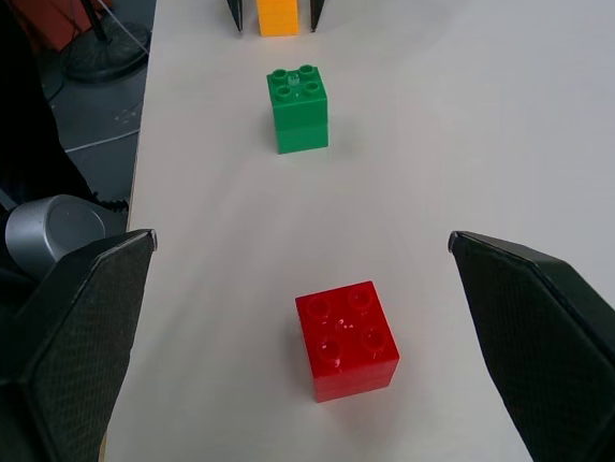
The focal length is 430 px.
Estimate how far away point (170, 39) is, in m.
0.35
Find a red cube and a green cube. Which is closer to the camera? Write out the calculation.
Red cube: at (353, 355), depth ≈ 14.3 cm
Green cube: at (296, 91), depth ≈ 23.1 cm
Depths: 14.3 < 23.1
Closer: red cube
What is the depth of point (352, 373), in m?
0.14
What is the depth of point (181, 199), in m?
0.24
